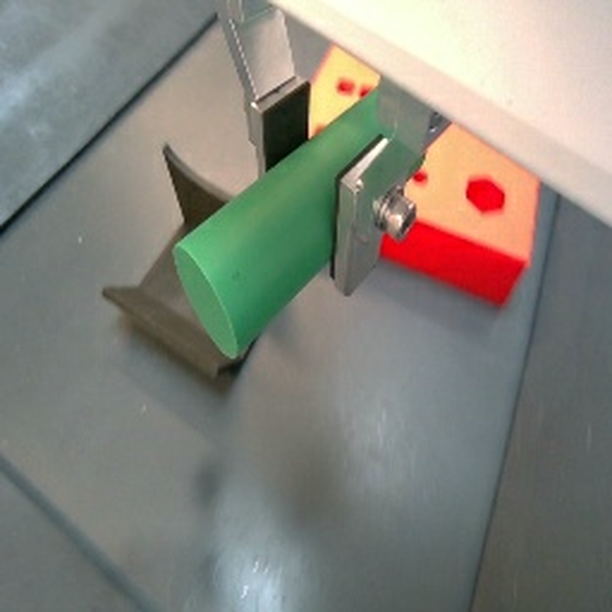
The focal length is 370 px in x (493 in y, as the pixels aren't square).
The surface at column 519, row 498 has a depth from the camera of 24.6 cm.
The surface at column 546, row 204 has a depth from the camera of 37.8 cm.
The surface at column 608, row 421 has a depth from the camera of 23.2 cm.
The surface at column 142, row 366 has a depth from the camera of 31.9 cm.
